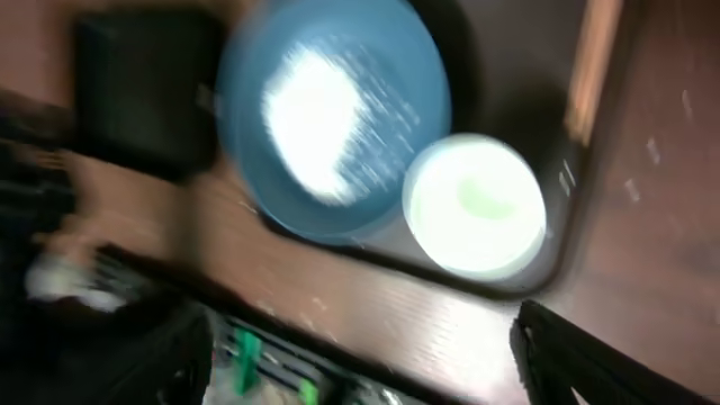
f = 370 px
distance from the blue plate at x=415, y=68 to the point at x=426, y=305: 200 mm
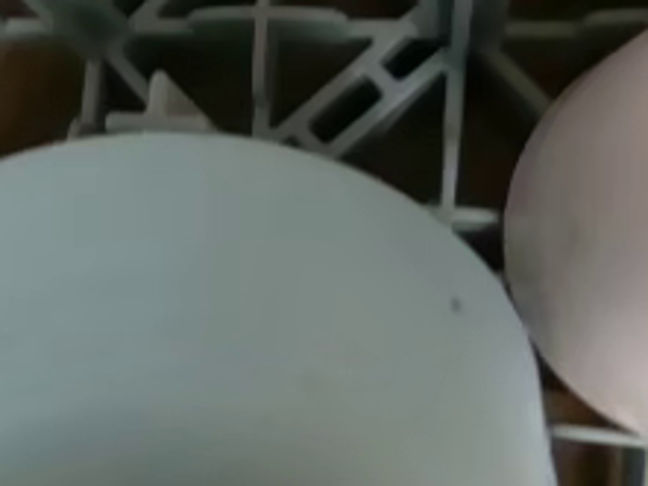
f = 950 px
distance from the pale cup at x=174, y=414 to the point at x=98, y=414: 8 mm
